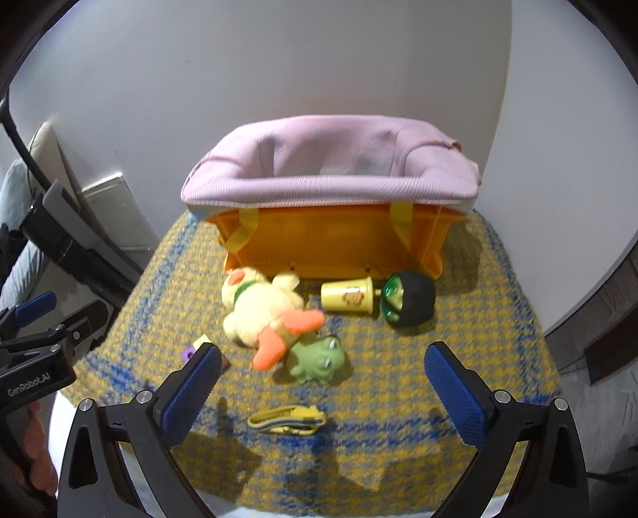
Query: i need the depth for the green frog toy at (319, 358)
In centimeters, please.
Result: 20.2
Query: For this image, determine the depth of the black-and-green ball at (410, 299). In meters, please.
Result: 0.220
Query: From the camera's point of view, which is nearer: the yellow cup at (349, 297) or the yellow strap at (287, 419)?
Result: yellow strap
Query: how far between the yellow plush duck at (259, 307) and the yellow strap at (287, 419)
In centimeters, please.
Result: 10.6
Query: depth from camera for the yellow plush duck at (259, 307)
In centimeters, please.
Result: 21.8
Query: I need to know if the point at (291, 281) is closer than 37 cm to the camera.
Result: Yes
